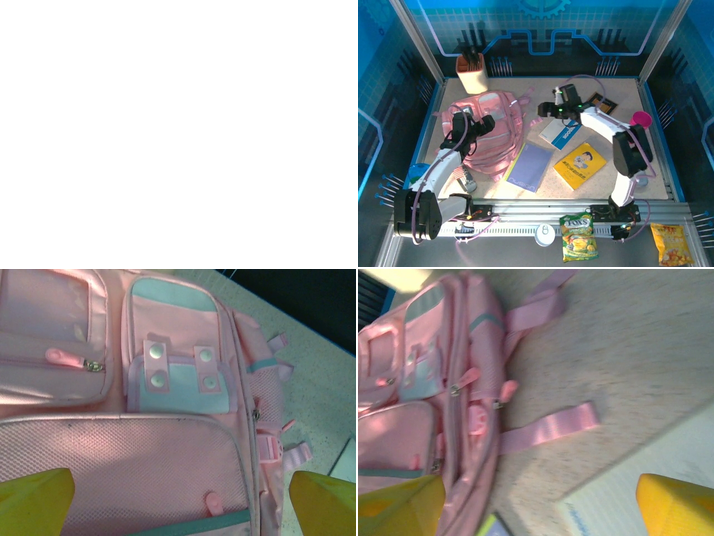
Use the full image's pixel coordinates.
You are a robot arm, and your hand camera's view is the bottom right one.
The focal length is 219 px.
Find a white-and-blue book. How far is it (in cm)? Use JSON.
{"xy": [625, 497], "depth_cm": 18.9}
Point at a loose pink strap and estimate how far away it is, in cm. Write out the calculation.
Pixel: (553, 427)
Edges: (543, 417), (550, 440)
Size in pixels = √((550 - 543)² + (440 - 417)²) = 24 px
Physical size ≈ 2.6 cm
Depth = focal length · physical size / size in pixels = 219 · 2.6 / 24 = 23.7 cm
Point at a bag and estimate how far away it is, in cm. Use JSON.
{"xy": [425, 397], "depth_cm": 29.1}
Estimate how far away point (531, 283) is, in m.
0.295
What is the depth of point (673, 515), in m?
0.069
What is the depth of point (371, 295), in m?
0.546
